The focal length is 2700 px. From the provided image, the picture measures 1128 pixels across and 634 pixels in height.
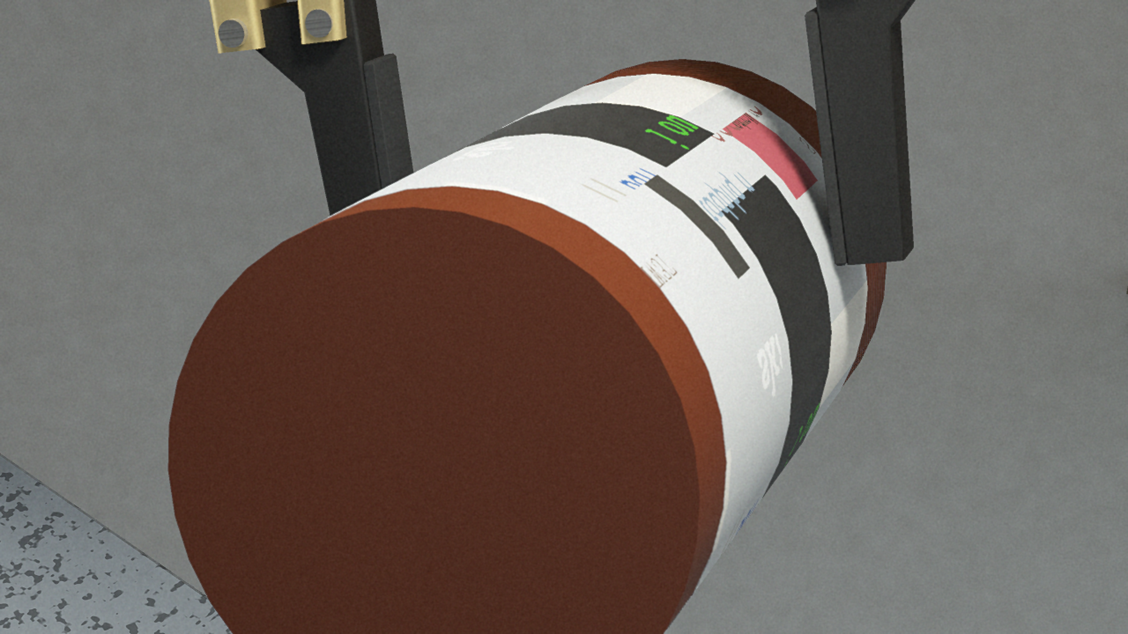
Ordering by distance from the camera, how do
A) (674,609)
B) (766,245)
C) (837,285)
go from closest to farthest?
(674,609) < (766,245) < (837,285)

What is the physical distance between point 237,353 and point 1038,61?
218.1 cm

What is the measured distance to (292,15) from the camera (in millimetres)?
431

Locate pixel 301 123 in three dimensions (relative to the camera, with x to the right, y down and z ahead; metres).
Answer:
(-0.231, -0.170, 2.377)

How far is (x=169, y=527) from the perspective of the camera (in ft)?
6.54

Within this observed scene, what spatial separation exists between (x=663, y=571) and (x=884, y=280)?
141 millimetres

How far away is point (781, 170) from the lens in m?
0.42

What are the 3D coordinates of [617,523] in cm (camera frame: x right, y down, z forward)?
(0.7, 2.5, 33.1)

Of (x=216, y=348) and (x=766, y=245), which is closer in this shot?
(x=216, y=348)

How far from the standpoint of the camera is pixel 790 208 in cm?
40.7

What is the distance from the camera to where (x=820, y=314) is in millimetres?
403

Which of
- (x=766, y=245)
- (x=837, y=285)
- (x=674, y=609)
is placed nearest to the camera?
(x=674, y=609)

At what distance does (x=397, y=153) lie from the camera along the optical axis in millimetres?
437

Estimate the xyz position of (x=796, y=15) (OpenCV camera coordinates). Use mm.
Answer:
(216, -280, 2510)

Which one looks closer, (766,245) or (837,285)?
(766,245)

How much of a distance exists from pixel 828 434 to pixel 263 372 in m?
1.75

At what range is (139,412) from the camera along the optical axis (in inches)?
82.28

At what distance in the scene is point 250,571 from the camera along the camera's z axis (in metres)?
0.35

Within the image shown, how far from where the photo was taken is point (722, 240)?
37.0 centimetres

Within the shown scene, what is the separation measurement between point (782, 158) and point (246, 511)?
0.387 feet

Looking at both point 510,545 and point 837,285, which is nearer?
point 510,545

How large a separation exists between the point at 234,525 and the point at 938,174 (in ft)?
6.62

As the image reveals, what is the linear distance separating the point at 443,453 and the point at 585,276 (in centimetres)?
3.0
